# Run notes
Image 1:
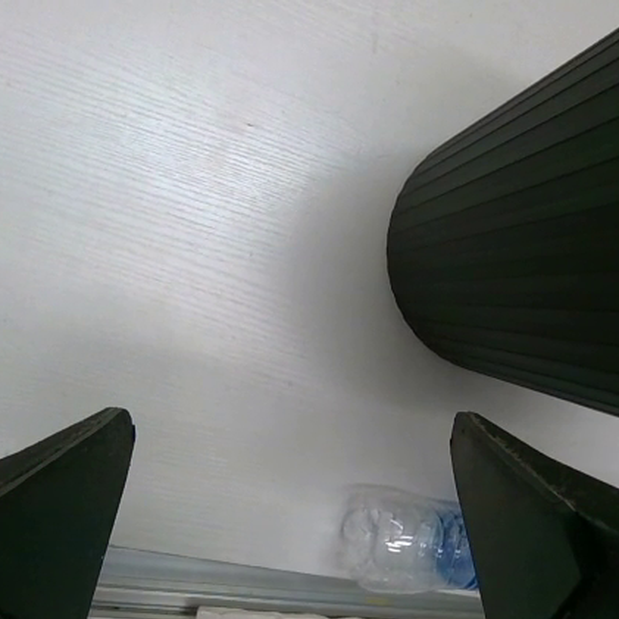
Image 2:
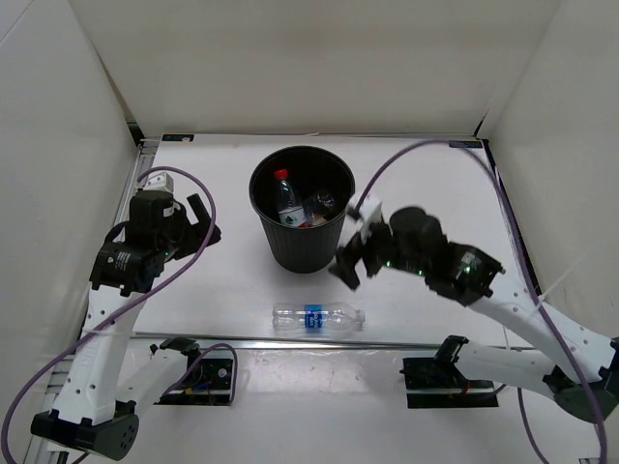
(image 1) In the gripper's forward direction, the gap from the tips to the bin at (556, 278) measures 0.100 meters.
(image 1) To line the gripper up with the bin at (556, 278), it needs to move 0.110 meters right.
